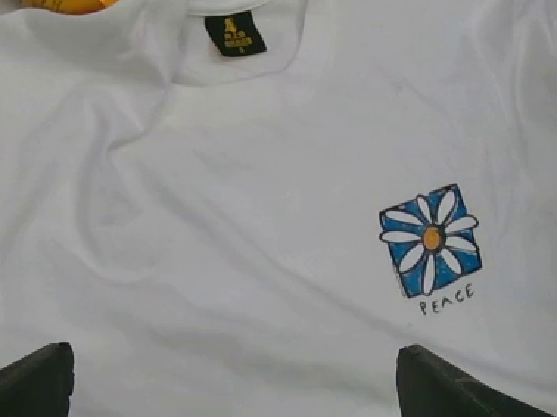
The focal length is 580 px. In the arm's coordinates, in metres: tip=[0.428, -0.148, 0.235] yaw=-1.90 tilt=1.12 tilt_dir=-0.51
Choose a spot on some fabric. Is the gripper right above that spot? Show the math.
Fabric: at (235, 230)
Spot straight below the gripper: (124, 388)
Gap right in the picture ≈ 0.067 m
Gap up in the picture ≈ 0.102 m
Picture right, in the arm's axes = (cos(yaw), sin(yaw)) = (cos(-1.90), sin(-1.90)) = (-0.323, -0.946)
Picture up, in the arm's axes = (-sin(yaw), cos(yaw)) = (0.946, -0.323)
Move = gap right × picture right + gap up × picture up = 0.067 × (-0.323, -0.946) + 0.102 × (0.946, -0.323) = (0.075, -0.096) m
Target = tip + move = (0.428, -0.148) + (0.075, -0.096) = (0.503, -0.244) m
Distance to move = √(0.075² + (-0.096)²) = 0.122 m
Lined up (within 0.02 m)? 0.122 ≥ 0.02, so no
